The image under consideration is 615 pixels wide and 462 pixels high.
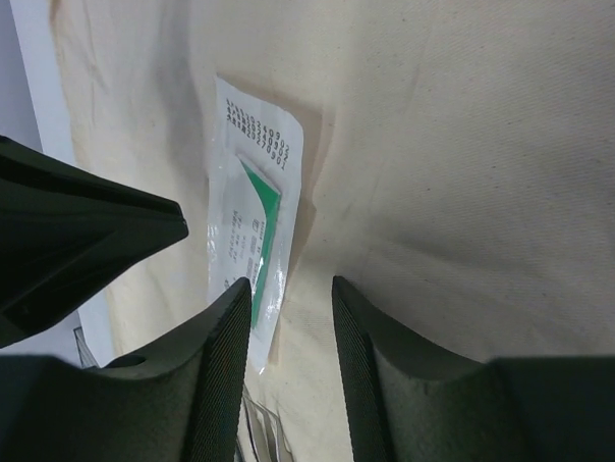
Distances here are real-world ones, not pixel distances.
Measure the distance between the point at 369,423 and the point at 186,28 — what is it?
168 mm

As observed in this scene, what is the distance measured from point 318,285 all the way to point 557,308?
80mm

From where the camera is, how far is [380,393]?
2.59 inches

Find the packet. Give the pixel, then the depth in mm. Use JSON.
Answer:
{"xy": [255, 221], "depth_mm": 167}

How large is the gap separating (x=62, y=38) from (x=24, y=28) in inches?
5.75

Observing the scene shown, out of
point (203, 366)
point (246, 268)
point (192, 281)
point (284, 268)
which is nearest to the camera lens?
point (203, 366)

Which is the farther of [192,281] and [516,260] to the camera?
[192,281]

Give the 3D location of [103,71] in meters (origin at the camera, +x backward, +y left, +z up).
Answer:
(-0.252, 0.134, 0.104)

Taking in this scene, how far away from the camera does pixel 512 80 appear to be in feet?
0.28

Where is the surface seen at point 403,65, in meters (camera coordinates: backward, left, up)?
(-0.101, -0.025, 0.042)

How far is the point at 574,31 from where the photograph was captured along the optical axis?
0.07 metres

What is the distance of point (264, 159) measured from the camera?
153 mm

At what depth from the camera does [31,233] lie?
5.32 inches

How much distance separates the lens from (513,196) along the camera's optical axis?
3.57 inches

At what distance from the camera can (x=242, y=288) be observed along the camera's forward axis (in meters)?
0.13

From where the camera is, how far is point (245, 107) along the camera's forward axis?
0.496 ft

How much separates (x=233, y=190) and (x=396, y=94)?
0.296 ft

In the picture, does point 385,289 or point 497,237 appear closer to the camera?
point 497,237
